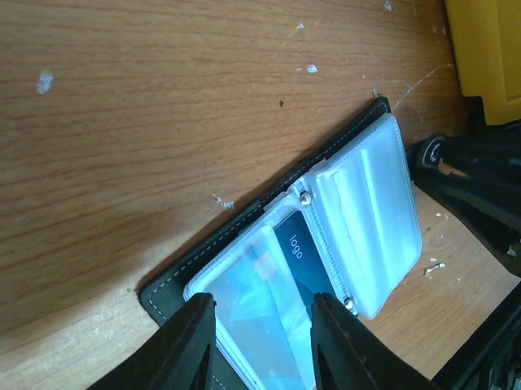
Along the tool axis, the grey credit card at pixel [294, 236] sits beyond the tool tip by 0.050 m.
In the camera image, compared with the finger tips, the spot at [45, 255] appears higher.
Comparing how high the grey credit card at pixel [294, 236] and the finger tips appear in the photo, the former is higher.
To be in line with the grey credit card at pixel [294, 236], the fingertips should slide 0.014 m right.
